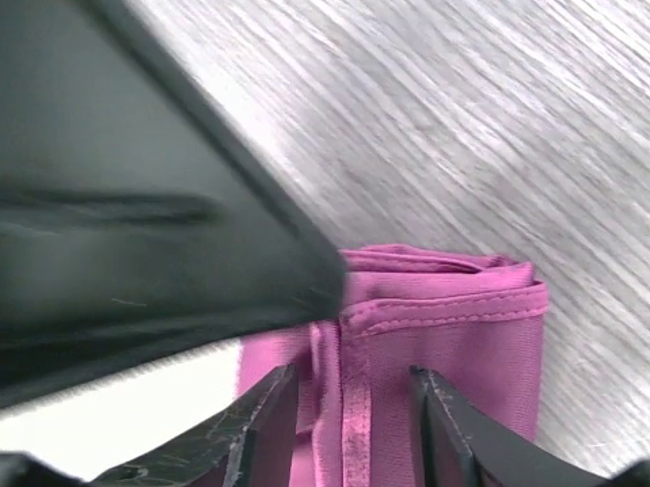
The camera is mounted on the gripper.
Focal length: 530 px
Tell me the distance from the viewpoint to the fabric at (x=452, y=314).
The range from the camera to the fabric at (x=452, y=314) is 140 mm.
Is the fabric at (x=452, y=314) to the gripper's left or to its right?
The fabric at (x=452, y=314) is positioned to the gripper's right.
